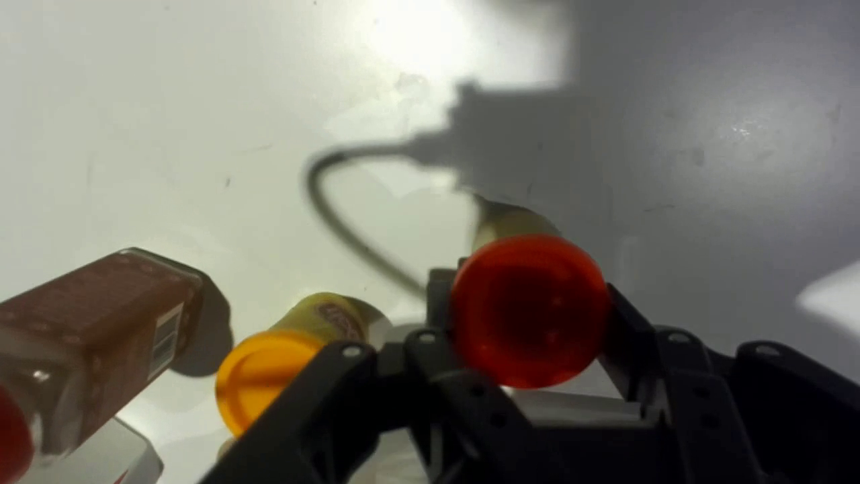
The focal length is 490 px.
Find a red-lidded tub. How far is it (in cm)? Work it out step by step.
Location: (529, 309)
Edge pixels: (455, 280), (606, 323)
Size in the image = √((606 − 455)² + (323 − 280)²) = 157 px
Physical size ≈ 4.8 cm
Depth = focal length × physical size / size in the image = 490 × 4.8 / 157 = 15.0 cm
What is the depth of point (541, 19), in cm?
17.9
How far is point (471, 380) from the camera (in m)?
0.099
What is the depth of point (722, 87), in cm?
17.9
